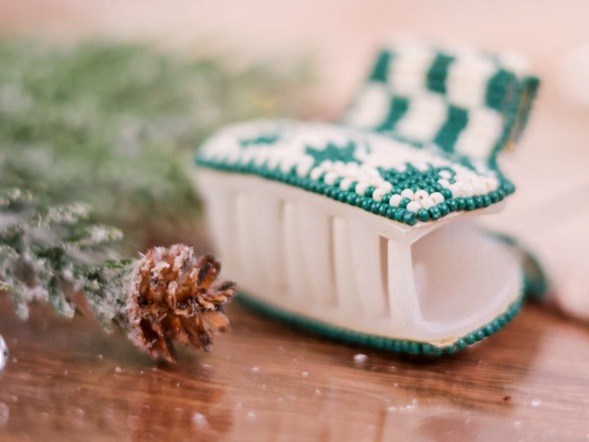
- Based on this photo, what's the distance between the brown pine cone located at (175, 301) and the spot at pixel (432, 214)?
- My estimate is 1.8 in.
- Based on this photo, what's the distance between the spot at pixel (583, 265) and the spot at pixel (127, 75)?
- My estimate is 4.9 in.
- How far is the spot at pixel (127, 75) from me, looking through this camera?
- Somewhere near 11.9 in.
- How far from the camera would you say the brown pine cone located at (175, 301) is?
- Roughly 8.1 in.
